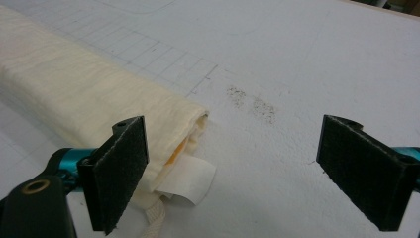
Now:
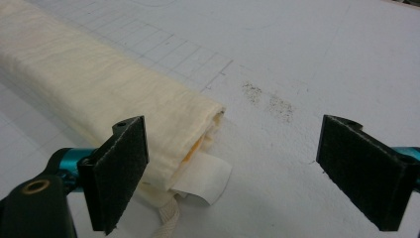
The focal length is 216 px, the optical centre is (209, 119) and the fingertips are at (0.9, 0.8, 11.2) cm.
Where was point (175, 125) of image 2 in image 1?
[160, 129]
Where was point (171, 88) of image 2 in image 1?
[157, 94]
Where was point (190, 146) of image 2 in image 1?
[174, 149]
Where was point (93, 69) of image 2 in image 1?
[80, 77]
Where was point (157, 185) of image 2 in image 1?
[142, 187]
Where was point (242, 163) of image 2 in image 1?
[226, 163]
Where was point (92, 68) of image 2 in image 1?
[79, 76]
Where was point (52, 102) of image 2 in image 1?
[39, 110]
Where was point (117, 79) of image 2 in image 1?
[104, 86]
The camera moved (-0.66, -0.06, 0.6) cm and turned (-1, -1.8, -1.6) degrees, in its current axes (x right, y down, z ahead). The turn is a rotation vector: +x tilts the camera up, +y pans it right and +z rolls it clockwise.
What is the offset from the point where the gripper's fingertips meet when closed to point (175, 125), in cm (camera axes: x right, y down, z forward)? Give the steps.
In image 1: (160, 129)
Lens distortion: small
Corrected for the turn = (160, 129) rotated by (1, 1.8, 1.6) degrees = (167, 124)
Disparity in x = 167 - 175 = -8 px, too small to triangulate
Estimated depth ~ 13.9 cm
Right of the camera = (x - centre x) * depth / focal length = (175 - 209) * 13.9 / 216 = -2.2 cm
Down from the camera = (y - centre y) * depth / focal length = (125 - 119) * 13.9 / 216 = 0.4 cm
Offset = (right, down, depth) - fingertips = (-2.2, 0.4, 13.9) - (0.9, 0.8, 11.2) = (-3.1, -0.4, 2.7) cm
Is that point where the fingertips would close? no
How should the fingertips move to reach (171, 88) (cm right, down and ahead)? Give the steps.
In image 1: (157, 94)
Lens distortion: small
Corrected for the turn = (157, 94) rotated by (1, 1.8, 1.6) degrees = (165, 89)
Disparity in x = 165 - 171 = -6 px, too small to triangulate
Estimated depth ~ 16.0 cm
Right of the camera = (x - centre x) * depth / focal length = (171 - 209) * 16.0 / 216 = -2.8 cm
Down from the camera = (y - centre y) * depth / focal length = (88 - 119) * 16.0 / 216 = -2.3 cm
Offset = (right, down, depth) - fingertips = (-2.8, -2.3, 16.0) - (0.9, 0.8, 11.2) = (-3.7, -3.1, 4.8) cm
Is that point where the fingertips would close? no
